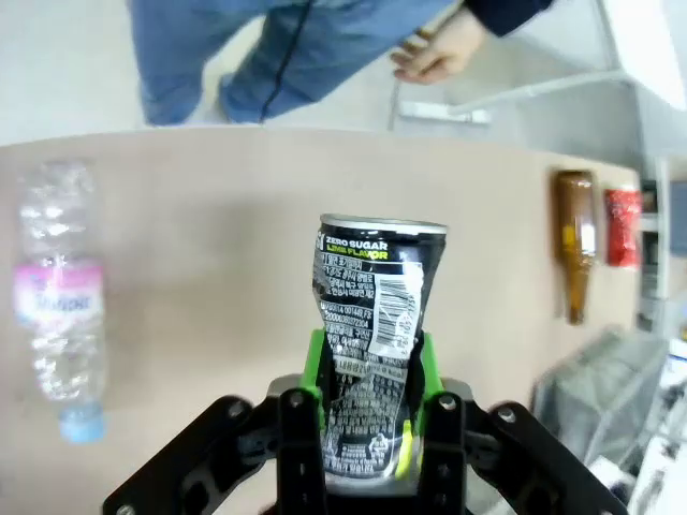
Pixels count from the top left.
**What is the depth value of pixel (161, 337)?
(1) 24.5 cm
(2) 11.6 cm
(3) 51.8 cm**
1

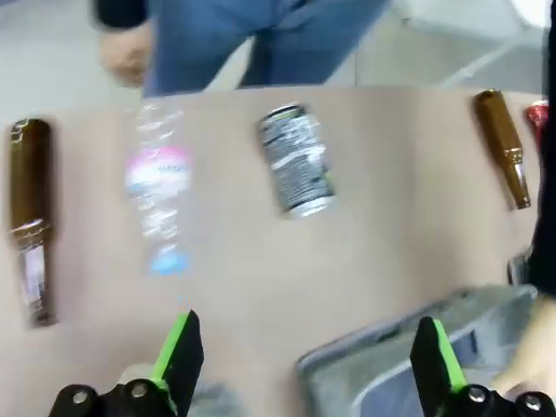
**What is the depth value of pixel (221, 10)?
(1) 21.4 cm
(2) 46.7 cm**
2

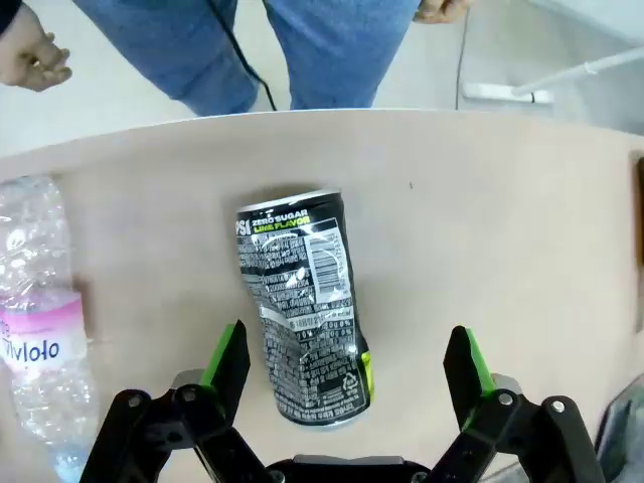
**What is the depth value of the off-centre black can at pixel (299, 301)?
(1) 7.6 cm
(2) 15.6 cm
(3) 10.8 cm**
2

